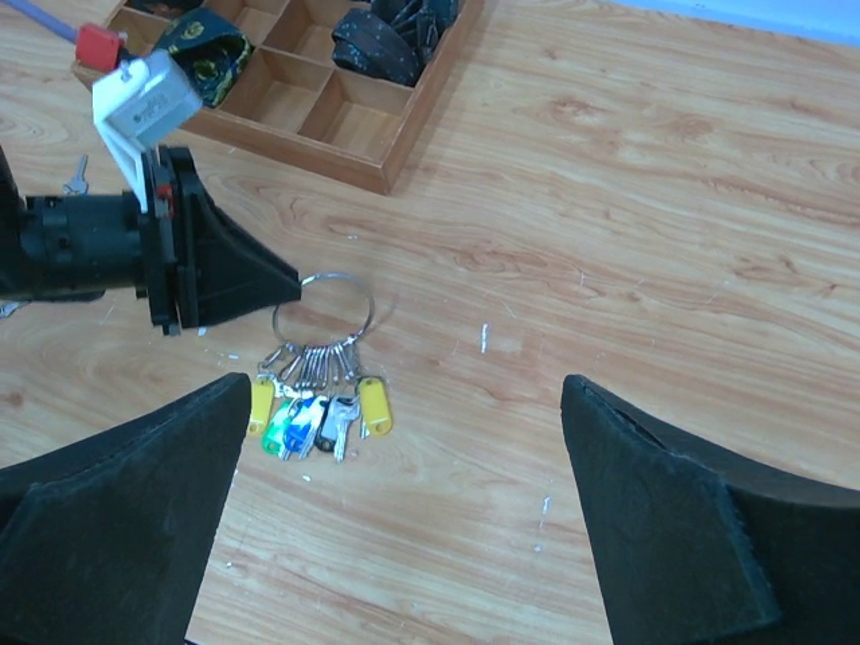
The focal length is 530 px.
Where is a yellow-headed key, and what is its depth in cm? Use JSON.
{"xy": [378, 419], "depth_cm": 43.1}
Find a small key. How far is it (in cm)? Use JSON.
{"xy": [75, 180], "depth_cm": 53.0}
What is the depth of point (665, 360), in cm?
43.6
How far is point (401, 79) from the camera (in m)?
0.48
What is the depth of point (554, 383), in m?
0.43
